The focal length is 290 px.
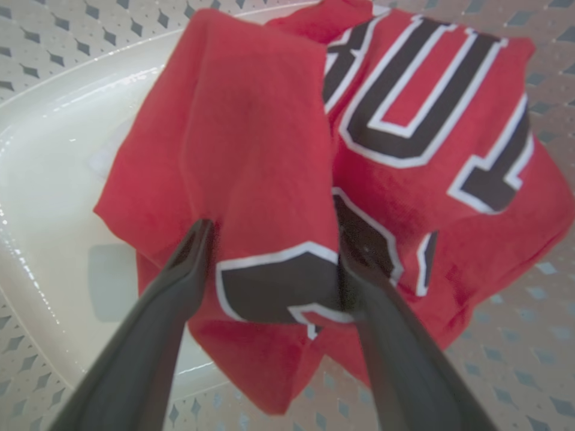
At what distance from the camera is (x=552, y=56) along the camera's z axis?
0.10 meters

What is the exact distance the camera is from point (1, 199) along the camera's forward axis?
0.14 meters

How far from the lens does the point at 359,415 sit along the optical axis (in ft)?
0.45

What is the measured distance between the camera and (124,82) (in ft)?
0.47

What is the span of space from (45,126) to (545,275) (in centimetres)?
25.2

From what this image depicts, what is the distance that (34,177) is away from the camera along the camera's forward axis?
150mm

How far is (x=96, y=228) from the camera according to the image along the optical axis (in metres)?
0.16

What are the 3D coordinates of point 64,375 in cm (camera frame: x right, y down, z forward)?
(-12.4, 9.0, 15.7)

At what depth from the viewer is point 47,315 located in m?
0.16

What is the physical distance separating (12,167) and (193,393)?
0.548 ft

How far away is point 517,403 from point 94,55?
0.23m

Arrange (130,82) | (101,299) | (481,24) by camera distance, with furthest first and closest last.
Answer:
1. (101,299)
2. (130,82)
3. (481,24)

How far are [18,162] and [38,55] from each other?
67mm

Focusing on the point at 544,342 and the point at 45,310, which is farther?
the point at 45,310

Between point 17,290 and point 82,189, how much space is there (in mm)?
63

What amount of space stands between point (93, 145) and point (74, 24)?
0.07 meters

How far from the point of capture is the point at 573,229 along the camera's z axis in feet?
0.39

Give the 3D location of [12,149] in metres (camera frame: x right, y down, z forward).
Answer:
(-0.143, -0.034, 0.141)

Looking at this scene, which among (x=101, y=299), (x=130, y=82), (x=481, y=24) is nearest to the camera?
(x=481, y=24)

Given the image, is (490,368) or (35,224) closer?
(490,368)

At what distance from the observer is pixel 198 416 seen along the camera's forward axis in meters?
0.17

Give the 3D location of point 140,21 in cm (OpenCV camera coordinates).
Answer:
(-6.3, -8.3, 11.8)
